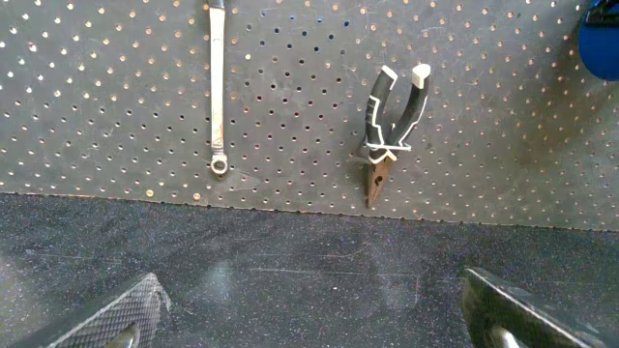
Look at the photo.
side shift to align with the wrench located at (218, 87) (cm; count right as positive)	-9.8
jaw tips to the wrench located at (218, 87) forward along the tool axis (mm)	235
